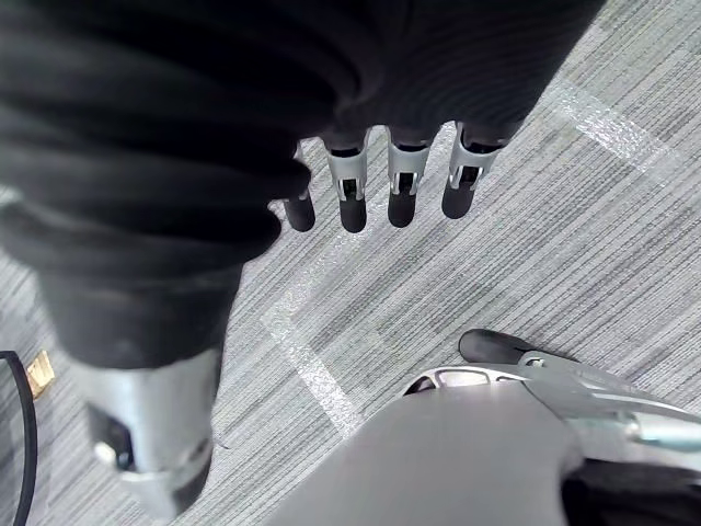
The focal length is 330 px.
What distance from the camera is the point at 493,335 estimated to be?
53.8 cm

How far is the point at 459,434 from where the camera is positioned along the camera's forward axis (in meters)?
0.180

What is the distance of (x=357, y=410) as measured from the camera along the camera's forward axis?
1.999 feet

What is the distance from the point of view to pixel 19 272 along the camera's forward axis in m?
1.021

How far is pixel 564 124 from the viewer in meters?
0.540

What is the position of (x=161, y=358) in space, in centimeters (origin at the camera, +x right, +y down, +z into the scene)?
(-3.6, 1.7, 6.6)

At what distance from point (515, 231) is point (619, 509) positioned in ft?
1.594

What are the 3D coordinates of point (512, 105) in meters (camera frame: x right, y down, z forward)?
(0.042, -0.043, 0.082)

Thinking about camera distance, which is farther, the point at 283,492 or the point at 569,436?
the point at 283,492

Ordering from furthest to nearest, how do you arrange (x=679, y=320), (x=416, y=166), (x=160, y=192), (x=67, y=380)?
(x=67, y=380)
(x=679, y=320)
(x=416, y=166)
(x=160, y=192)

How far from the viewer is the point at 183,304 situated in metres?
0.063

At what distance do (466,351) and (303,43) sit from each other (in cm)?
56.4

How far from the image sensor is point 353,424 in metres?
0.609

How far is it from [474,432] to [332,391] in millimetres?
478

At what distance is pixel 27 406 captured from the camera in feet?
2.925

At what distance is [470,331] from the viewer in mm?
556

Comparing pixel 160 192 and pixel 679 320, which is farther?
pixel 679 320

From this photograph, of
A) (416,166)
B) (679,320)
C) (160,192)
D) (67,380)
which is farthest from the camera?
(67,380)

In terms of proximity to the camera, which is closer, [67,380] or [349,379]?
[349,379]

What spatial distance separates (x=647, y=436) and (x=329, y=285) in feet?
1.701

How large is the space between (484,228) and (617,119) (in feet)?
0.838

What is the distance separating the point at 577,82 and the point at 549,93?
0.146ft

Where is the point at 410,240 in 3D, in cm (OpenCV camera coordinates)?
(12.5, -6.6, 60.9)
